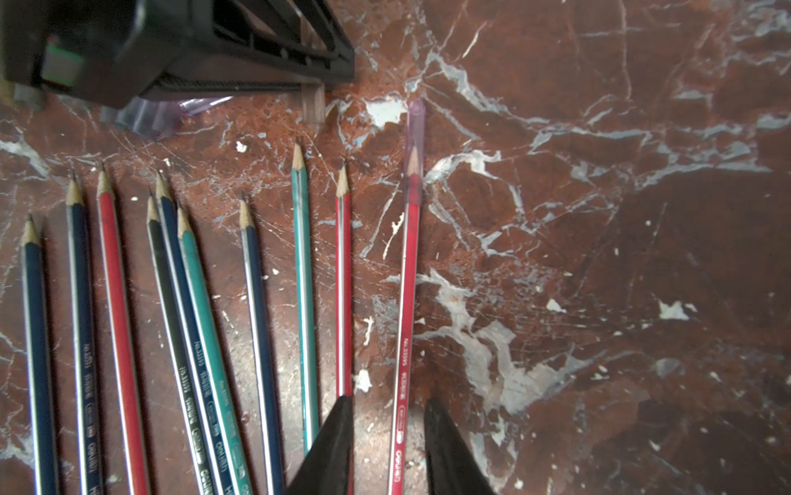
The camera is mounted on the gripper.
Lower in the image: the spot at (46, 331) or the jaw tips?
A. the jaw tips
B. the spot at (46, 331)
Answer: A.
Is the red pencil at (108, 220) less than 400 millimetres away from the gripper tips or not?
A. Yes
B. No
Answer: A.
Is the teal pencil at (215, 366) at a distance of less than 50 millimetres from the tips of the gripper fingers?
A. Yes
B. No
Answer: B.
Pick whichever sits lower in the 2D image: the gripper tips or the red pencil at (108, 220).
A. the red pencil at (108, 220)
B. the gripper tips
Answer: B.
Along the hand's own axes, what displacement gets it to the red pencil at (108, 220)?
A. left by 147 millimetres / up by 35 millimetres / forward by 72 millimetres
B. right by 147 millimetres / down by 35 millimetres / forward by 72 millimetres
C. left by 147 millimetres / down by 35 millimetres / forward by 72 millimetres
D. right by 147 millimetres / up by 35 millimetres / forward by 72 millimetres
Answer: A.
